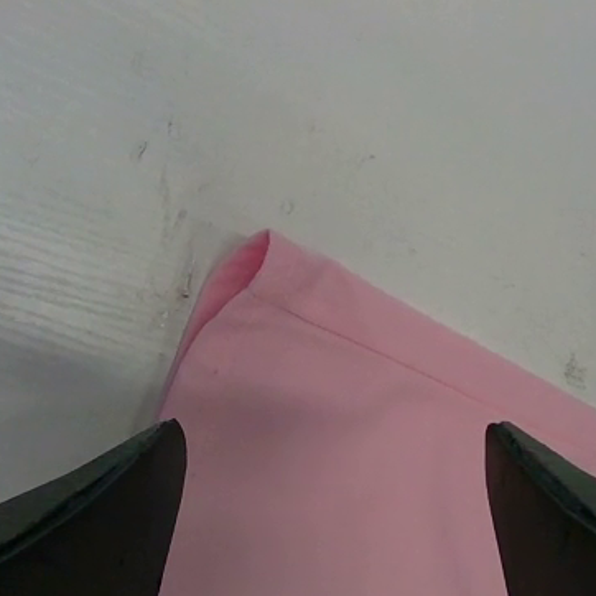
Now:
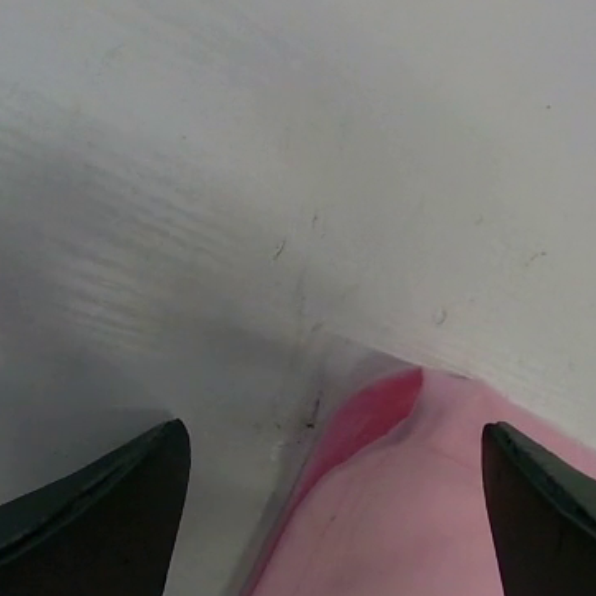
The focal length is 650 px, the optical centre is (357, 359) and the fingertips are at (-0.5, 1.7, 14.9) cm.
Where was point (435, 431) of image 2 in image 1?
[294, 295]
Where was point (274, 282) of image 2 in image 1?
[140, 177]
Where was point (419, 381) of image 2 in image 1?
[268, 241]
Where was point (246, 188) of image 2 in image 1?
[108, 101]
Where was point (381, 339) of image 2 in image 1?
[239, 225]
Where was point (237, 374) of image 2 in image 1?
[118, 254]
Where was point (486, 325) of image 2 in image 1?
[330, 213]
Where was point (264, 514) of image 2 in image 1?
[155, 373]
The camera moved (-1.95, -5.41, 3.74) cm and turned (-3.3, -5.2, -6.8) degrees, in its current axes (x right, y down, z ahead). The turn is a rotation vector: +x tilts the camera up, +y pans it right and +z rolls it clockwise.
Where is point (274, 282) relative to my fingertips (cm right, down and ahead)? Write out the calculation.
Match in image 1: (140, 177)
Lens distortion: small
With the camera's turn undone = (140, 177) rotated by (3.3, 5.2, 6.8) degrees = (225, 120)
Shift in y = 120 - 282 = -162 px
Pixels from centre = 120 - 359 = -239 px
Depth = (focal length * move down - pixels from centre * move ahead) / shift = (650 * (-5.41) - (-239) * 3.74) / (-162) = (-3516.5 - (-893.86)) / (-162) = -2622.64 / (-162) = 16.2 cm
Right of the camera = (x - centre x) * depth / focal length = (274 - 357) * 16.2 / 650 = -2.1 cm
Down from the camera = (y - centre y) * depth / focal length = (282 - 359) * 16.2 / 650 = -1.9 cm
From the fingertips = (right, down, depth) - fingertips = (-2.1, -1.9, 16.2) - (-0.5, 1.7, 14.9) = (-1.6, -3.6, 1.3) cm
Would closing now pinch that exact spot? no
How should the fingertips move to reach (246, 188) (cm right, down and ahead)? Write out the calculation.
Match in image 1: (108, 101)
Lens distortion: small
With the camera's turn undone = (108, 101) rotated by (3.3, 5.2, 6.8) degrees = (202, 40)
Shift in y = 40 - 188 = -148 px
Pixels from centre = 40 - 359 = -319 px
Depth = (focal length * move down - pixels from centre * move ahead) / shift = (650 * (-5.41) - (-319) * 3.74) / (-148) = (-3516.5 - (-1193.06)) / (-148) = -2323.44 / (-148) = 15.7 cm
Right of the camera = (x - centre x) * depth / focal length = (246 - 357) * 15.7 / 650 = -2.7 cm
Down from the camera = (y - centre y) * depth / focal length = (188 - 359) * 15.7 / 650 = -4.1 cm
From the fingertips = (right, down, depth) - fingertips = (-2.7, -4.1, 15.7) - (-0.5, 1.7, 14.9) = (-2.2, -5.8, 0.8) cm
Would closing now pinch that exact spot? no
